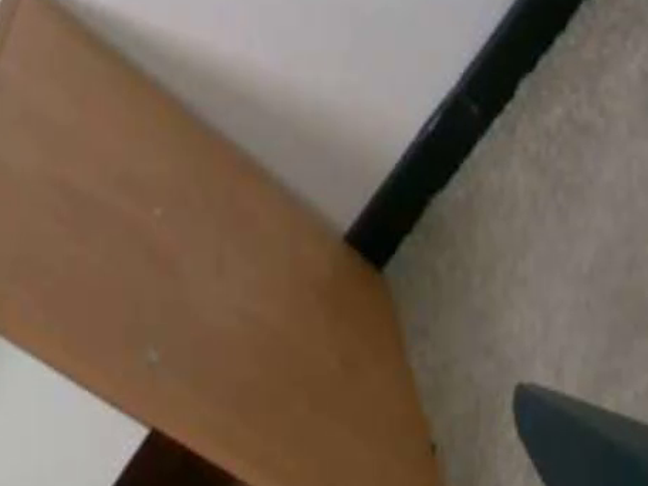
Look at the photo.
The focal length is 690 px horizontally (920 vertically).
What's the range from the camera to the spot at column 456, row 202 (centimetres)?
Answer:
Close to 71.9cm.
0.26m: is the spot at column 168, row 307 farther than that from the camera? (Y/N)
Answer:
Y
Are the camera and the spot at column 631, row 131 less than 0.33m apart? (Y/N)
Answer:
N
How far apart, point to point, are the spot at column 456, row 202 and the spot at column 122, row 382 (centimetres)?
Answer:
Estimated: 42.0cm.
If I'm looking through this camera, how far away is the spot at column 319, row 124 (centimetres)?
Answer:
Looks like 69.5cm.
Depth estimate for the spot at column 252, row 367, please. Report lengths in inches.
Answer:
About 19.3in.
